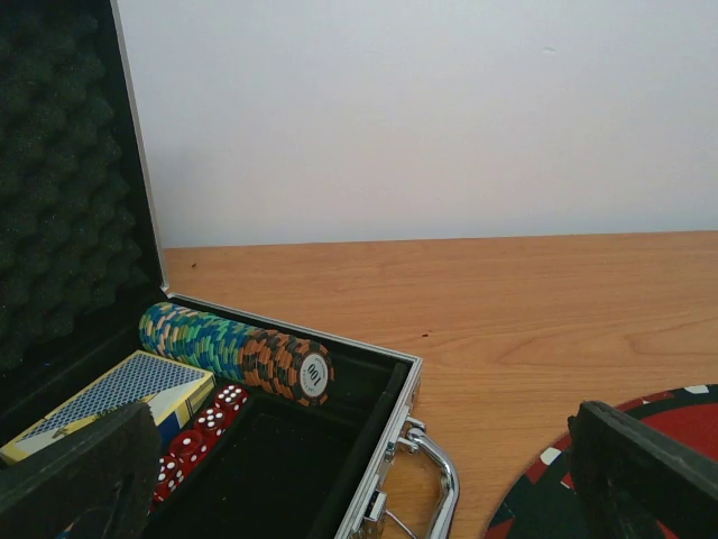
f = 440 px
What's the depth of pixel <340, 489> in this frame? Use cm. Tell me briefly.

The camera is 19.0 centimetres from pixel <340, 489>.

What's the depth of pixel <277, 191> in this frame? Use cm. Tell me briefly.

The camera is 48.0 centimetres from pixel <277, 191>.

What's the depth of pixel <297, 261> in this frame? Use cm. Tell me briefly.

The camera is 46.2 centimetres from pixel <297, 261>.

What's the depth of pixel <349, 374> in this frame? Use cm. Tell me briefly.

The camera is 28.3 centimetres from pixel <349, 374>.

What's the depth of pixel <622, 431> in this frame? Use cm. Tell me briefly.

The camera is 7.6 centimetres from pixel <622, 431>.

